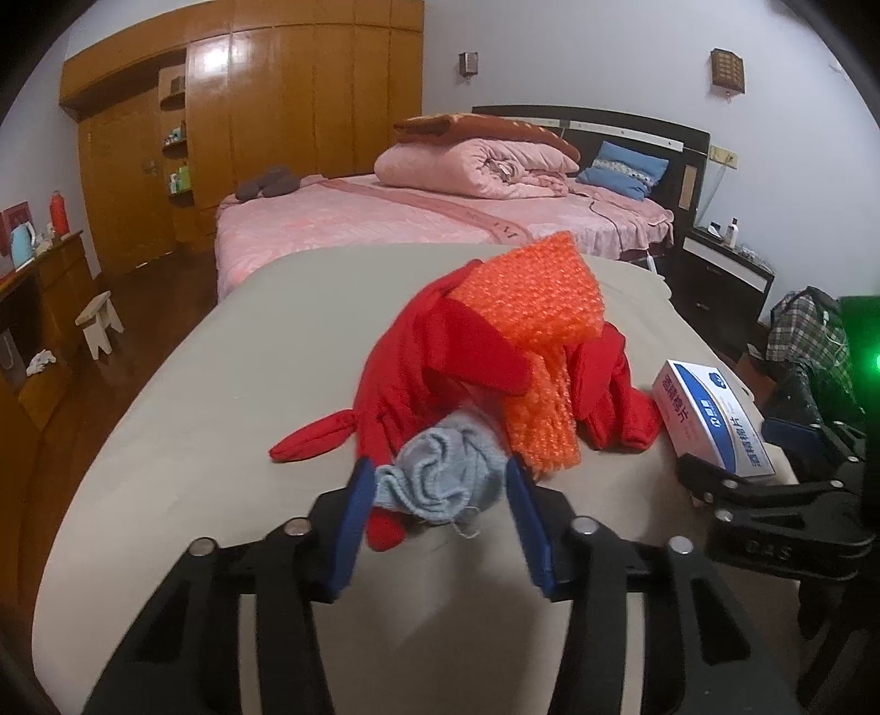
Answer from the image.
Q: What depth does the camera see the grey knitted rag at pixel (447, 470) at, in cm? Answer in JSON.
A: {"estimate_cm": 12.8}
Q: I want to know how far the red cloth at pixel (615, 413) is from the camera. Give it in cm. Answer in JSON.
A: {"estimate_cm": 18.1}
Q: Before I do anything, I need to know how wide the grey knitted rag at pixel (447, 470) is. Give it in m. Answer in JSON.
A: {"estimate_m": 0.037}
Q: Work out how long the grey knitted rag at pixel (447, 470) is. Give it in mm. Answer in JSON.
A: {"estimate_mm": 52}
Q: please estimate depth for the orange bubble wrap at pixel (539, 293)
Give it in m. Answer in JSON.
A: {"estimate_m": 0.151}
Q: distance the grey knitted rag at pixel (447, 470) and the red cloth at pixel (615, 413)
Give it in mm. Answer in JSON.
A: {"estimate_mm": 115}
